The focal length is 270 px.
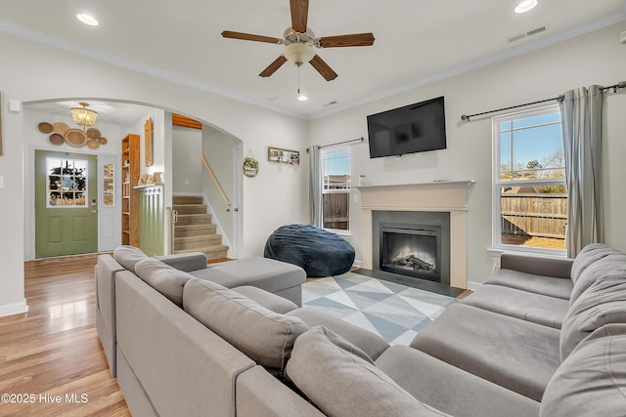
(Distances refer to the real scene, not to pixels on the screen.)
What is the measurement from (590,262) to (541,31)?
7.79 feet

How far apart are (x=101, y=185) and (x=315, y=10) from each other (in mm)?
6121

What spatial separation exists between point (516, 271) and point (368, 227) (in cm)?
221

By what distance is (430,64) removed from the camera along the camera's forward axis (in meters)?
3.45

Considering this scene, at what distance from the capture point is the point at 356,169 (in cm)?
473

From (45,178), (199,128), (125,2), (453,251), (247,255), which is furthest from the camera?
(199,128)

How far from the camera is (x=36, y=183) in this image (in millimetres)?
5352

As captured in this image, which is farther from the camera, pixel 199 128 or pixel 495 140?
pixel 199 128

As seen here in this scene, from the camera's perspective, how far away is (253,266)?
8.98ft

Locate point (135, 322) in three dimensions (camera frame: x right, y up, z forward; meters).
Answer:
(-0.86, -0.55, 1.33)

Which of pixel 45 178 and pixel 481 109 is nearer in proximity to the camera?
pixel 481 109

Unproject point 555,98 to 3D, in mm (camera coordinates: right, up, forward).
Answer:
(2516, 1149, 2857)

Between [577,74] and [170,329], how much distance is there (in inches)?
159

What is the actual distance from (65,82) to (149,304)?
10.4ft

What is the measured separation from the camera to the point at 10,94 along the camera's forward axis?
2678 mm

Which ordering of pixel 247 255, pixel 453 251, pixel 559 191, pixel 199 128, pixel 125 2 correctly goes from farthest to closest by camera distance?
pixel 199 128 > pixel 247 255 > pixel 453 251 > pixel 559 191 > pixel 125 2

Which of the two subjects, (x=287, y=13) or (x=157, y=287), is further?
(x=287, y=13)

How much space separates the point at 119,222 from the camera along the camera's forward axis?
6.39 m

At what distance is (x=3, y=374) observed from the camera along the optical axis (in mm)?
1805

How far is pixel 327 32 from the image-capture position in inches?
110

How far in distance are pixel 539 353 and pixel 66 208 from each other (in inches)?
300

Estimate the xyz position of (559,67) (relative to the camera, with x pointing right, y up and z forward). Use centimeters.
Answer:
(257, 146, 286)

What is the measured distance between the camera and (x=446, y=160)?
3.69m
